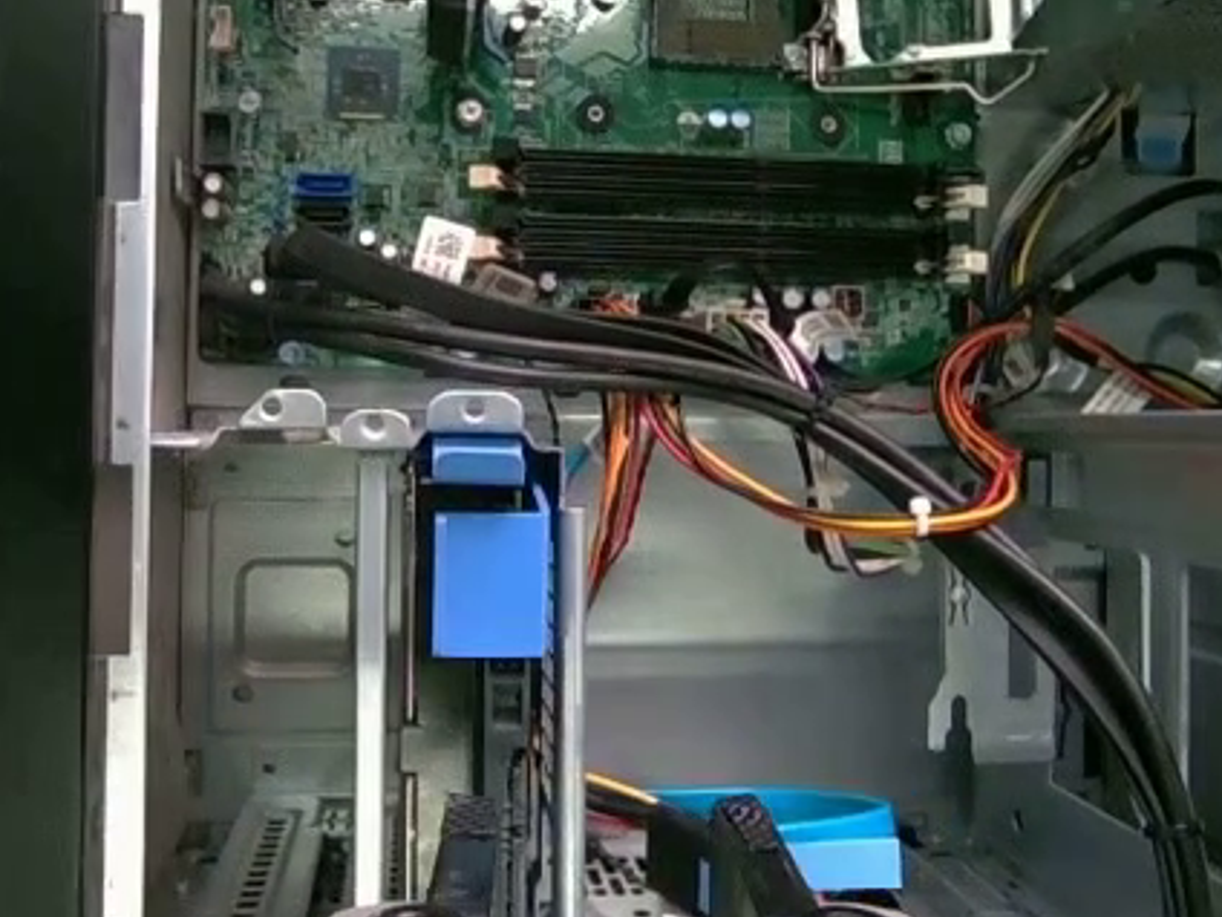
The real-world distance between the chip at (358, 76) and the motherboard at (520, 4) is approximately 5 cm.
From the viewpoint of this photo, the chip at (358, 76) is 34 cm away.
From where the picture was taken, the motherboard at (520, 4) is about 35 cm away.
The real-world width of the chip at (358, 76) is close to 2 cm.
